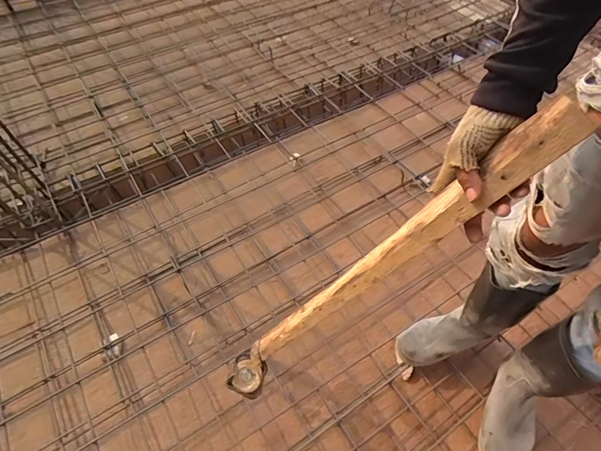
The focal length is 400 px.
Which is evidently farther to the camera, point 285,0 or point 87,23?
point 285,0

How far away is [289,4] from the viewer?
95.41 inches

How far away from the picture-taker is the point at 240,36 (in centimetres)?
221.6

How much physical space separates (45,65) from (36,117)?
383 millimetres

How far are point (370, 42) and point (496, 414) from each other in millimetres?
1960

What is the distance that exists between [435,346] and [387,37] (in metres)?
1.833

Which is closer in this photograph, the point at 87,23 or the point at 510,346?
the point at 510,346

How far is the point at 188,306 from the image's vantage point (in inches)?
46.55

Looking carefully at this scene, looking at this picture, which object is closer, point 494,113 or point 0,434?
point 494,113

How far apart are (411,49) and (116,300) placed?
184.8 cm

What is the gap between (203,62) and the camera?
2045mm

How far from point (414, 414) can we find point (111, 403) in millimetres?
768

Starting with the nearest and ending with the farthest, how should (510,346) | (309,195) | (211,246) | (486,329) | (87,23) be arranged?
(486,329) < (510,346) < (211,246) < (309,195) < (87,23)

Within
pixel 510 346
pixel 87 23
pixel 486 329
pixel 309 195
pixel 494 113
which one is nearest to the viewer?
pixel 494 113

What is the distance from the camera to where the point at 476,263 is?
4.061 feet

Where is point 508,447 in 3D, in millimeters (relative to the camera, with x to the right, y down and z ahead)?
(451, 481, 842)

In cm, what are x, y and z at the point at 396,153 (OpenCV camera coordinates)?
(38.6, -28.9, 157.0)

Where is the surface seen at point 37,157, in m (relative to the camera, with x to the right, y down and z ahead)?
(-1.003, -0.260, 1.562)

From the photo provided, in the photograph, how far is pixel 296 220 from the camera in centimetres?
134.7

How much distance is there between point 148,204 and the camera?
1.450 meters

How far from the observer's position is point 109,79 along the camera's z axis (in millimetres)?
1926

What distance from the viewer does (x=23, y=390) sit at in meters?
1.052

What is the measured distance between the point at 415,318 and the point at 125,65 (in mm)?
1838
